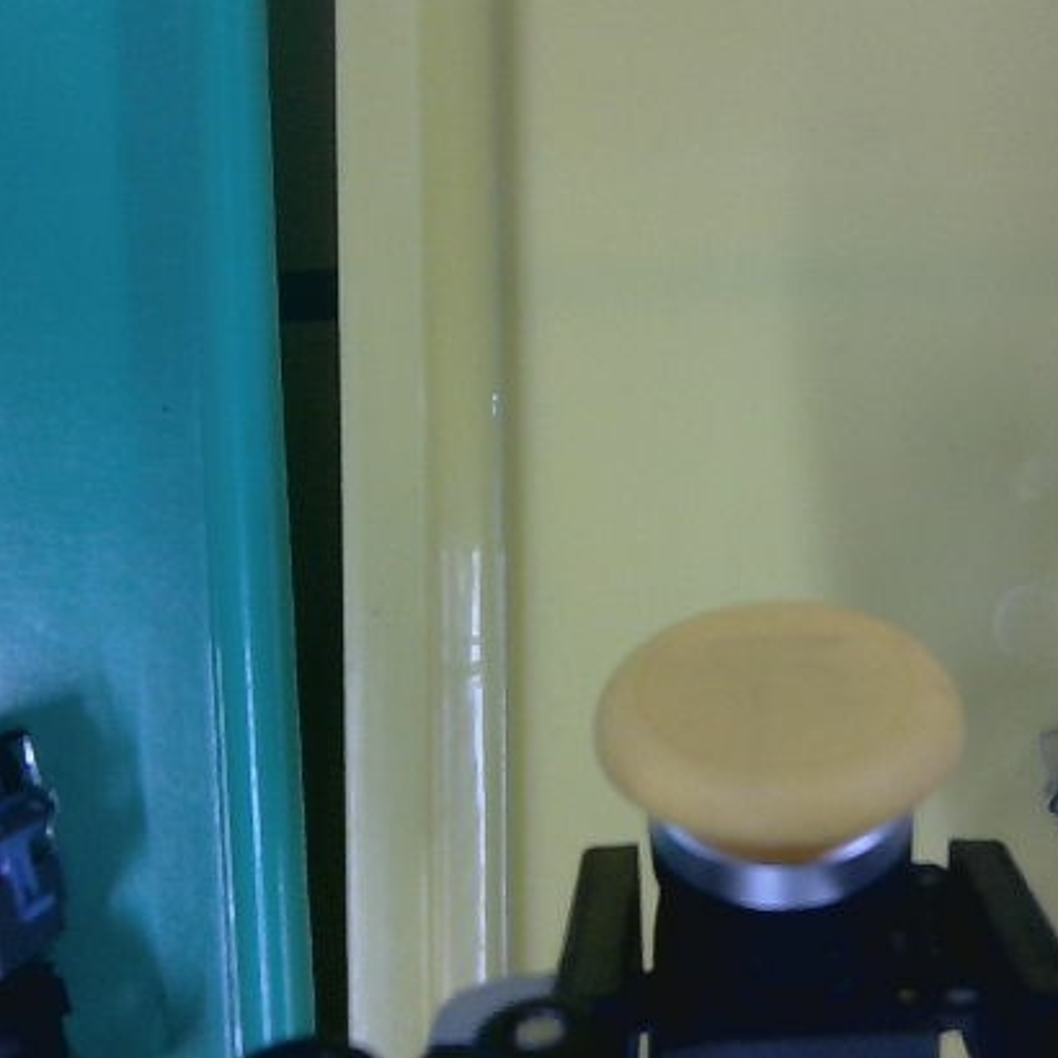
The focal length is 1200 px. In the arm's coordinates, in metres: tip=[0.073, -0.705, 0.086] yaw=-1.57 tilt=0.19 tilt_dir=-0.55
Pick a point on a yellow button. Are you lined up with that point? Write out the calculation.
Yellow button: pixel (778, 728)
Spot straight below the gripper: (793, 914)
Gap right in the picture ≈ -0.004 m
Gap up in the picture ≈ 0.027 m
Picture right, in the arm's axes = (cos(yaw), sin(yaw)) = (cos(-1.57), sin(-1.57)) = (0.001, -1.000)
Picture up, in the arm's axes = (-sin(yaw), cos(yaw)) = (1.000, 0.001)
Move = gap right · picture right + gap up · picture up = -0.004 · (0.001, -1.000) + 0.027 · (1.000, 0.001) = (0.027, 0.004) m
Goal = tip + move = (0.073, -0.705) + (0.027, 0.004) = (0.100, -0.701) m
Distance to move = √(0.027² + 0.004²) = 0.027 m
Lined up (within 0.02 m)? 0.027 ≥ 0.02, so no
